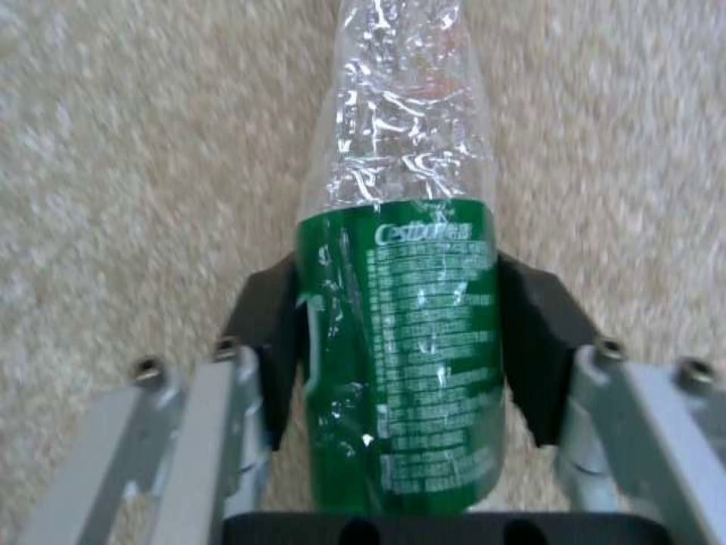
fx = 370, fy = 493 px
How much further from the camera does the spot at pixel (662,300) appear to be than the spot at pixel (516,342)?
about 2.8 in
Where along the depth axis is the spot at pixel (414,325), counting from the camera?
about 3.8 in
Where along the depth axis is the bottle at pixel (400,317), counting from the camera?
about 3.8 in
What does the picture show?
A clear plastic bottle with a green label sits between two dark gripper pads above a speckled beige surface.
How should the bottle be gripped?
Squeeze it gently from both sides so the thin plastic doesn't get crushed.
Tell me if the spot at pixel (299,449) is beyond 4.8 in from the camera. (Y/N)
Y
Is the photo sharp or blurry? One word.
Blurry
